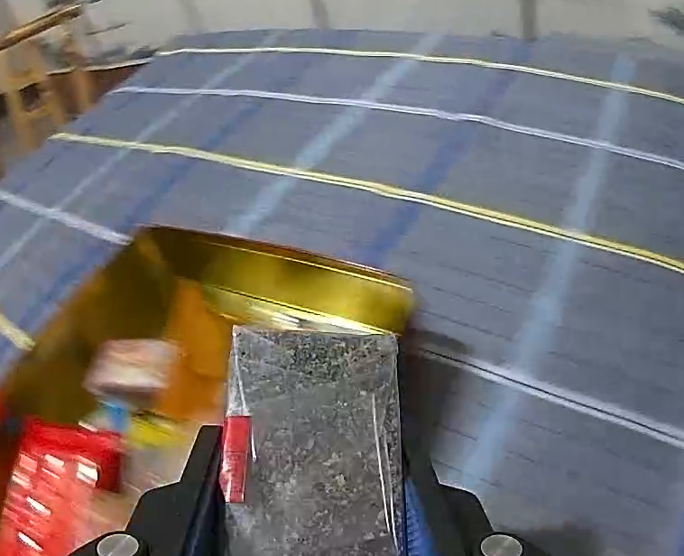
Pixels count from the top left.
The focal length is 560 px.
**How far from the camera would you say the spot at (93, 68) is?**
1815 mm.

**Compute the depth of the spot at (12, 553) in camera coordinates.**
202 mm.

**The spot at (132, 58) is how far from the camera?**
1691 mm.

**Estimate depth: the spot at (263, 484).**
97 mm.

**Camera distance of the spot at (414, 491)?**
92 mm.

